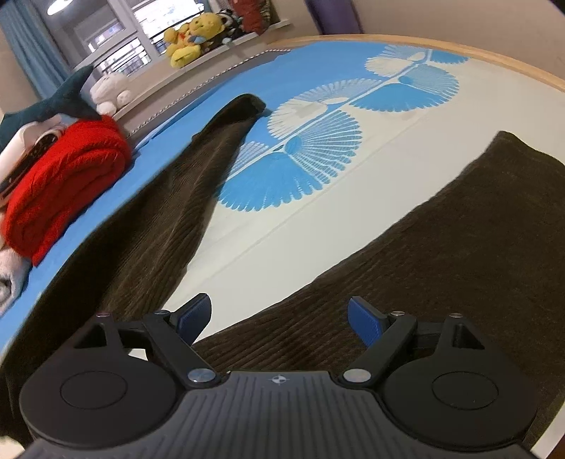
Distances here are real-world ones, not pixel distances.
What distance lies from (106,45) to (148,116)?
109.3cm

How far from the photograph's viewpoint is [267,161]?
1.374 feet

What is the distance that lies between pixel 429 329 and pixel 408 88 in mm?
505

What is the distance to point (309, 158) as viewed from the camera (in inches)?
15.07

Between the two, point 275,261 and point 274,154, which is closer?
point 275,261

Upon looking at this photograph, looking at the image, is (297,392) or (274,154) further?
(274,154)

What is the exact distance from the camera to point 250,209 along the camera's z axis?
358 mm

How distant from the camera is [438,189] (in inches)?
9.99

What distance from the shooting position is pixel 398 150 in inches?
12.56

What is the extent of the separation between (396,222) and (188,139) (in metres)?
0.60

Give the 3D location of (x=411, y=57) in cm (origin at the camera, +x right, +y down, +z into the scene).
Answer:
(33.4, -45.9, 49.7)

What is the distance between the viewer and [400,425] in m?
0.04

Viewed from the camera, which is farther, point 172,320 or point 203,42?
point 203,42

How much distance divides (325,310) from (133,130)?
120.8 cm

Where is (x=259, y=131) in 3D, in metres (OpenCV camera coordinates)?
(-0.044, -0.217, 0.508)

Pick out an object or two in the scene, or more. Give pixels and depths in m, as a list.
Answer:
- bed (304, 226): 0.301 m
- red blanket (67, 184): 0.611 m

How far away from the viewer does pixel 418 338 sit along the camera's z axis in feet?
0.27

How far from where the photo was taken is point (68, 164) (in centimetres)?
57.7
